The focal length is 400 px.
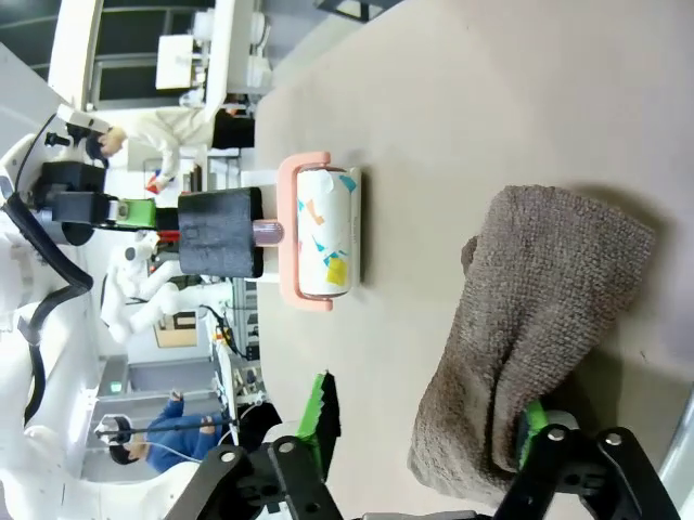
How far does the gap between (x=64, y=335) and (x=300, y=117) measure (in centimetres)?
451.8

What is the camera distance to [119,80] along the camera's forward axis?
15.442 feet

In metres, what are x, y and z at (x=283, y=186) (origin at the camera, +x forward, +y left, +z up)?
(0.331, 0.049, 0.073)

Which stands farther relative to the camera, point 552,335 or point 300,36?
point 300,36

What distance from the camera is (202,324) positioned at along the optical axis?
282.4 centimetres

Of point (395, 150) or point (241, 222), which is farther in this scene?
point (241, 222)

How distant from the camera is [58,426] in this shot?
2.97 meters

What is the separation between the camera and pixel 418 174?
263 mm

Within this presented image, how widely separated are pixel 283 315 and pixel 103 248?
506.1 centimetres

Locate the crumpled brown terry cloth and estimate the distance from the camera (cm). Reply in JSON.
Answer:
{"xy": [541, 326], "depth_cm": 10.7}

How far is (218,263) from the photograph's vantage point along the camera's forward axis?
1.140 ft

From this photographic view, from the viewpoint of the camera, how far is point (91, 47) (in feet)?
13.74

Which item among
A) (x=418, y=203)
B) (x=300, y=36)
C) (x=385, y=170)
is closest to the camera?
(x=418, y=203)

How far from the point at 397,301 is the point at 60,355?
177.03 inches

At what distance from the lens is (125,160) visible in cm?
487.3

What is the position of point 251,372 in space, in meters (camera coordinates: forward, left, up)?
(2.210, 0.520, -0.582)

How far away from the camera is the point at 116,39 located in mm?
4426

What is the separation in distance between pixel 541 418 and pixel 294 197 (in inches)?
10.57
